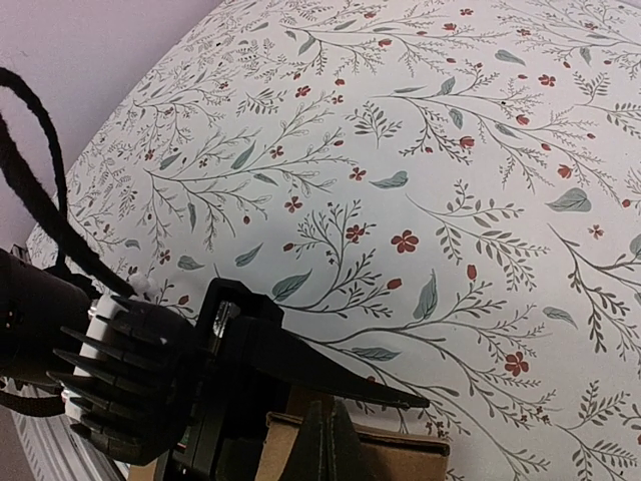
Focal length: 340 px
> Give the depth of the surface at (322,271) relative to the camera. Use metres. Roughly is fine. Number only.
0.23
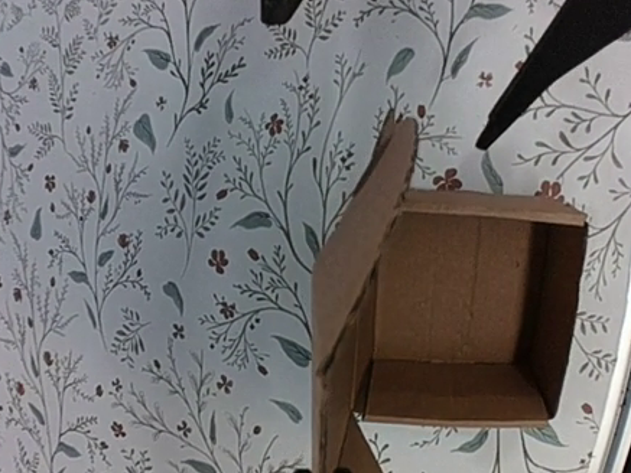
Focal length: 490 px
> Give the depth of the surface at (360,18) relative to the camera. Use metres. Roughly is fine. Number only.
0.31
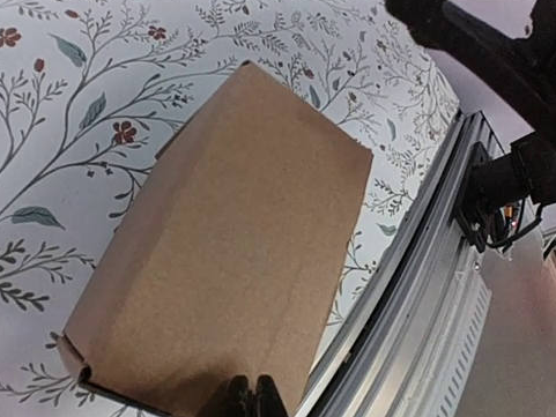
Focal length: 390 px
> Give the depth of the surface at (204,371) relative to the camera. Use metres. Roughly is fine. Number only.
0.09
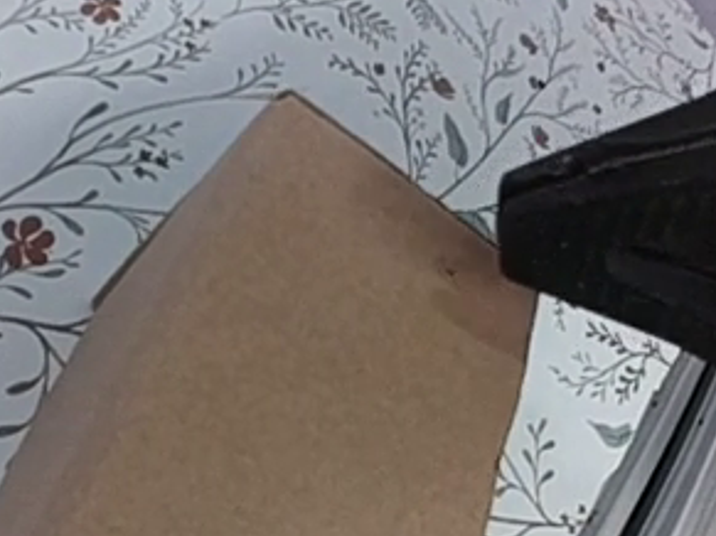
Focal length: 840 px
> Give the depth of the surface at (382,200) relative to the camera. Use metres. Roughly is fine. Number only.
0.13
